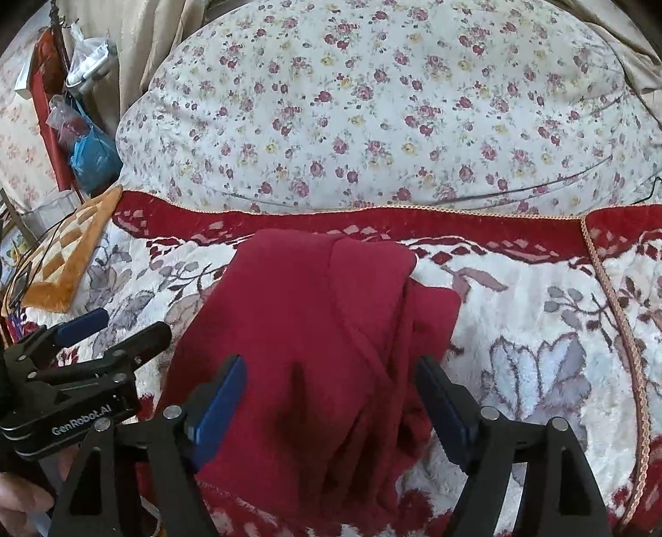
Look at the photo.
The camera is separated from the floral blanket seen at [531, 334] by 20.1 cm.
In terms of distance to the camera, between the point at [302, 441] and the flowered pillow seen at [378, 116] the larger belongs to the flowered pillow seen at [378, 116].
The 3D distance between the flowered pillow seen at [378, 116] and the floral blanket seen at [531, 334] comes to 40.6 cm.
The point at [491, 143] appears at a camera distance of 36.1 cm.
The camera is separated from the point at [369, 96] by 40.6 cm.
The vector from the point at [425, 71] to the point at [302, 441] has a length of 55.0 cm.
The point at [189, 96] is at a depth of 50.7 cm.
